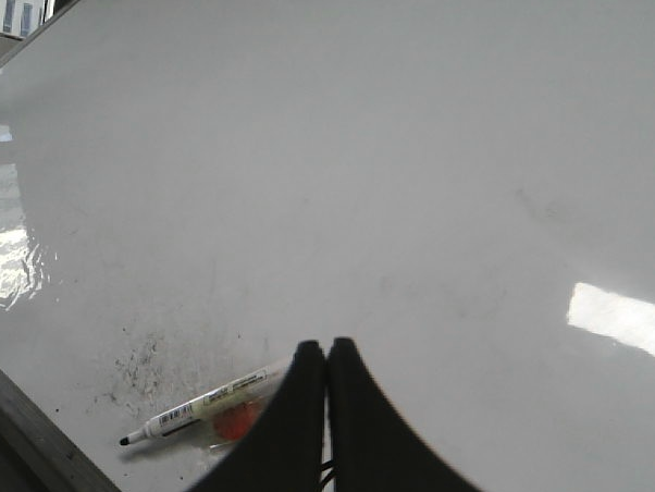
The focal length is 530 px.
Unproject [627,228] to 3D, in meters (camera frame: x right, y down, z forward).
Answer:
(0.190, -0.011, 0.340)

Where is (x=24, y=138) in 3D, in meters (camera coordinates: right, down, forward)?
(-0.377, -0.134, 0.665)

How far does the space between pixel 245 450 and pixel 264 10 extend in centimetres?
65.4

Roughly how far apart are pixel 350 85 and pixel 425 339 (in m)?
0.275

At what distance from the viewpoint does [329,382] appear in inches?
3.67

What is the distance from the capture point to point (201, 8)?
0.702 meters

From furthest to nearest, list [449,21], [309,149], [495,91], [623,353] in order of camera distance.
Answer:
1. [449,21]
2. [309,149]
3. [495,91]
4. [623,353]

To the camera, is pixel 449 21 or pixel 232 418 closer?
pixel 232 418

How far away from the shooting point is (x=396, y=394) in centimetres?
32.9

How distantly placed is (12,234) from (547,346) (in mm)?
521

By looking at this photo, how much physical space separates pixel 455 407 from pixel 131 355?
247 mm

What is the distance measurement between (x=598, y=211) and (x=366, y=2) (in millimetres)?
360

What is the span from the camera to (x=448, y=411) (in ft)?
1.026

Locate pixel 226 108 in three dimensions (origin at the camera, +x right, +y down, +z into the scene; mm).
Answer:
(-106, -145, 558)

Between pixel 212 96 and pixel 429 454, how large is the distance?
0.561 metres

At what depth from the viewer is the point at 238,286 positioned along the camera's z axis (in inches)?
16.44

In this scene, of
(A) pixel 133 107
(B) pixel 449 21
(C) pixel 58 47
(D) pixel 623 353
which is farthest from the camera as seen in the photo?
(C) pixel 58 47

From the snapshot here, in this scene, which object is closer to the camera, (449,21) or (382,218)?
(382,218)

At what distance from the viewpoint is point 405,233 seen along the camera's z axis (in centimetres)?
39.4

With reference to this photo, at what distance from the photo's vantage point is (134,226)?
0.500 metres

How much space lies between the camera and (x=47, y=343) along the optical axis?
44.9 cm

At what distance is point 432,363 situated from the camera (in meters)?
0.332

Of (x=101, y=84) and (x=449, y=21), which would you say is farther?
(x=101, y=84)
